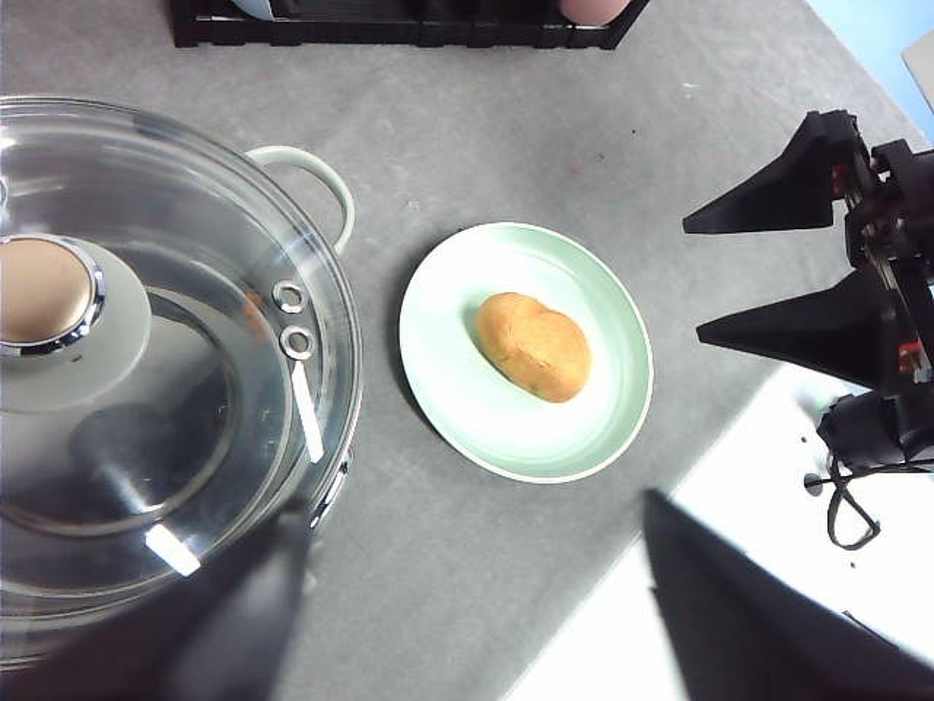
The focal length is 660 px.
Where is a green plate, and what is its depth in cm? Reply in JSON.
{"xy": [520, 437], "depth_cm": 48.6}
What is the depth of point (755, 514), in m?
0.532
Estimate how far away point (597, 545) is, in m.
0.479
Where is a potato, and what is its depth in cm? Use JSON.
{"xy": [533, 343], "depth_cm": 47.4}
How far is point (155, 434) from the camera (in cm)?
36.0
